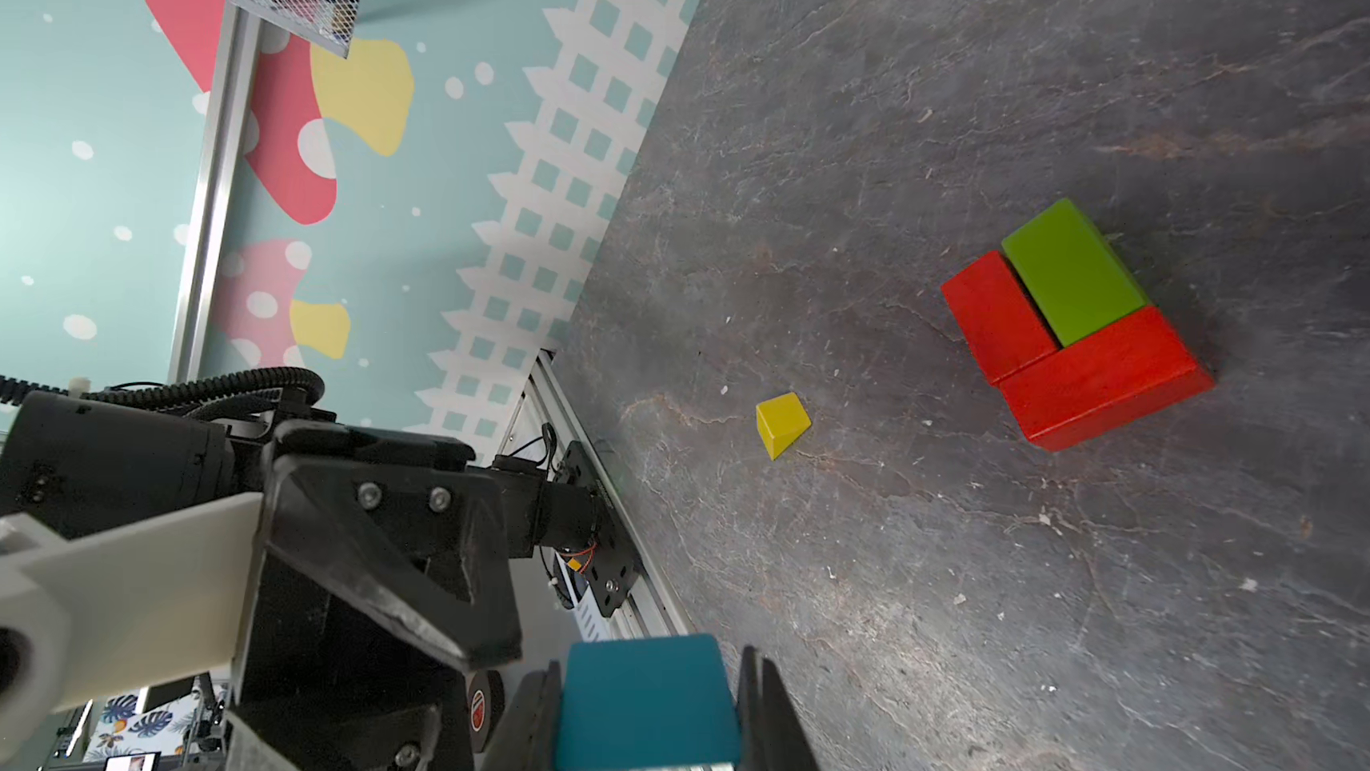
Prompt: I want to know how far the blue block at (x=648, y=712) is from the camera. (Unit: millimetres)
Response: 88 mm

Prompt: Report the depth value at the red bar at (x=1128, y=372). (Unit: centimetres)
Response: 21.4 cm

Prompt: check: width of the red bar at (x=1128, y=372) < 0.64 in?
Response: No

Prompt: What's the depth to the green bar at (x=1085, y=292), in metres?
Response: 0.232 m

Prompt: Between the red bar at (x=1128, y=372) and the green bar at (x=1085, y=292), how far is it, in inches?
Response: 1.5 in

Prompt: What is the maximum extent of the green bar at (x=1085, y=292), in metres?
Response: 0.058 m

